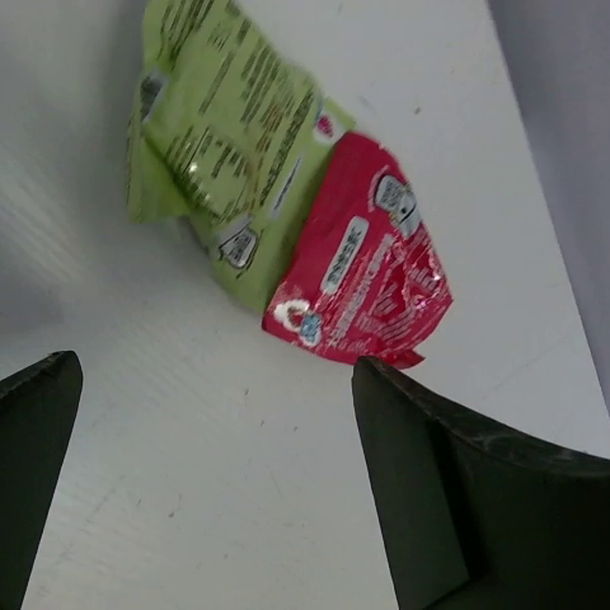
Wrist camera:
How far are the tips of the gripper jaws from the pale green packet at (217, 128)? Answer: Close to 2.8 inches.
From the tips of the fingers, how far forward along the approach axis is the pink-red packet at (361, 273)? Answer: Estimated 2.2 inches.
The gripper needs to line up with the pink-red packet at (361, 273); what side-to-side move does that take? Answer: Roughly 2.2 inches right.
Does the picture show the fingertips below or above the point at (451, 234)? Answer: In the picture, the fingertips are below the point at (451, 234).
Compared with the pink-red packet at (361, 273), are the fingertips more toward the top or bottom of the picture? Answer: The fingertips are closer to the bottom edge than the pink-red packet at (361, 273).
